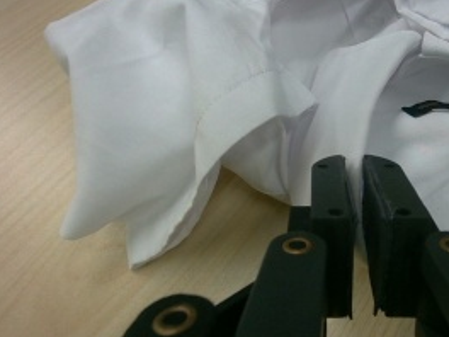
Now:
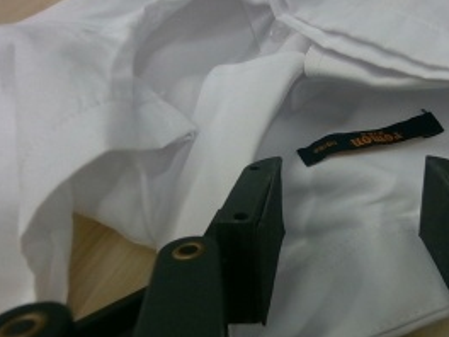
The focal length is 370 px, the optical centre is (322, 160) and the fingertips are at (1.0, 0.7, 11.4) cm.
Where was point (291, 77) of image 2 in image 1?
[399, 59]
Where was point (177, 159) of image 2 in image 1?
[302, 123]
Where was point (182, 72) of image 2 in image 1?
[295, 47]
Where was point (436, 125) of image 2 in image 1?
out of view
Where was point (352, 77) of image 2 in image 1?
out of view
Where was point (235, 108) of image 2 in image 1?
[349, 83]
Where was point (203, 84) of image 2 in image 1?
[321, 60]
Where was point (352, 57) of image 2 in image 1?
out of view
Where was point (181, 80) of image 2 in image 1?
[293, 53]
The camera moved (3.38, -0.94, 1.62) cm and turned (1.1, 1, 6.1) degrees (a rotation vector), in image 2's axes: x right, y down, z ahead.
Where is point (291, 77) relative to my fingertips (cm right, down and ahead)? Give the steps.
Match in image 1: (399, 59)
Lens distortion: small
Corrected for the turn = (399, 59) rotated by (-1.1, -1, -6.1) degrees = (381, 60)
Disparity in x = 381 - 291 = 90 px
Pixels from centre = 381 - 322 = 59 px
Depth = (focal length · move right - pixels from centre · move ahead) / disparity = (370 · 3.38 - 59 · 1.62) / 90 = (1250.6 - 95.58) / 90 = 1155.02 / 90 = 12.8 cm
Right of the camera = (x - centre x) · depth / focal length = (291 - 322) · 12.8 / 370 = -1.1 cm
Down from the camera = (y - centre y) · depth / focal length = (77 - 160) · 12.8 / 370 = -2.9 cm
Offset = (right, down, depth) - fingertips = (-1.1, -2.9, 12.8) - (1.0, 0.7, 11.4) = (-2.1, -3.6, 1.4) cm
Is that point where the fingertips would close? no
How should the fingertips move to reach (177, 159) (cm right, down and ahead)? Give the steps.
Match in image 1: (302, 123)
Lens distortion: small
Corrected for the turn = (302, 123) rotated by (-1.1, -1, -6.1) degrees = (292, 133)
Disparity in x = 292 - 177 = 115 px
Pixels from centre = 292 - 322 = -30 px
Depth = (focal length · move right - pixels from centre · move ahead) / disparity = (370 · 3.38 - (-30) · 1.62) / 115 = (1250.6 - (-48.6)) / 115 = 1299.2 / 115 = 11.3 cm
Right of the camera = (x - centre x) · depth / focal length = (177 - 322) · 11.3 / 370 = -4.4 cm
Down from the camera = (y - centre y) · depth / focal length = (159 - 160) · 11.3 / 370 = 0.0 cm
Offset = (right, down, depth) - fingertips = (-4.4, 0.0, 11.3) - (1.0, 0.7, 11.4) = (-5.4, -0.7, -0.1) cm
Is that point where the fingertips would close? no
